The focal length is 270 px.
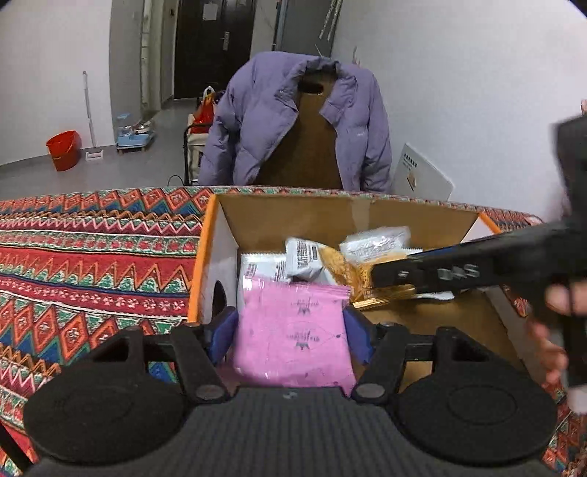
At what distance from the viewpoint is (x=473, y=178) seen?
82.9 centimetres

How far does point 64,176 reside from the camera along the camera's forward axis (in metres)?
1.716

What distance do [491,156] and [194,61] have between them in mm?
4264

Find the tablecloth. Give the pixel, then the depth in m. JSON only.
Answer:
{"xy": [91, 257], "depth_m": 0.241}

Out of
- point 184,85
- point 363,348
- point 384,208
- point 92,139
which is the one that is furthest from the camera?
point 184,85

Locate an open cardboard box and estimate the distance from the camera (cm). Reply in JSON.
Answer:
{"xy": [330, 217], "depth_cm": 27.3}

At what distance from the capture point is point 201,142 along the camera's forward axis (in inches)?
44.18

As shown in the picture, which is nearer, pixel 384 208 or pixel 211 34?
pixel 384 208

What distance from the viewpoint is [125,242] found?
0.873ft

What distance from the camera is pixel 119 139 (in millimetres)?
1990

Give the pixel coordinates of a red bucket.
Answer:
(64, 148)

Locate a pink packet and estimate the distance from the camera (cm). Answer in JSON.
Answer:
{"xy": [293, 337], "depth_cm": 12.7}

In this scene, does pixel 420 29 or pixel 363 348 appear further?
pixel 420 29

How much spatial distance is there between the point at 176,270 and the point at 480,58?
1.165 metres

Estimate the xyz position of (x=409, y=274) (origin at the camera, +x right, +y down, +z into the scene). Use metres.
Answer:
(0.070, 0.018, 0.151)

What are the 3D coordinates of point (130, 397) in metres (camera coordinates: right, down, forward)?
(-0.038, 0.036, 0.049)

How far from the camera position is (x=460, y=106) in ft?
2.751

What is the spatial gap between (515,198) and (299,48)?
7.745 feet

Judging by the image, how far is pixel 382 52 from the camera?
133.6 centimetres

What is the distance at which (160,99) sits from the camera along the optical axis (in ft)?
10.314

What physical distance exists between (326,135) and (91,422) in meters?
0.983

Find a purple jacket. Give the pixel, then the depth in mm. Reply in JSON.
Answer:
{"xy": [291, 119], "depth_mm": 844}
